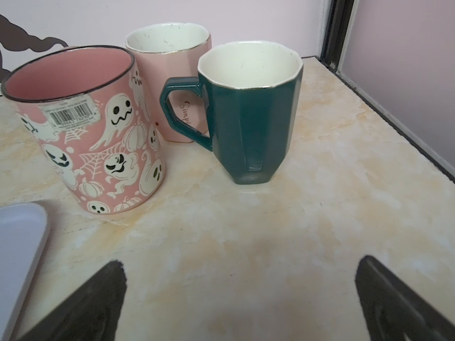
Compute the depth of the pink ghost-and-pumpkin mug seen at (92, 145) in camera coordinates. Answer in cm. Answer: 17.7 centimetres
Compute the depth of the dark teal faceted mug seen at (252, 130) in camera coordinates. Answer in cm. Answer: 19.8 centimetres
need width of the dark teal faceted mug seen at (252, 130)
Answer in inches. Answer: 4.1 inches
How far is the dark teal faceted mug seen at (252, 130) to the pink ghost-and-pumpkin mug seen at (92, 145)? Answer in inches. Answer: 4.7 inches
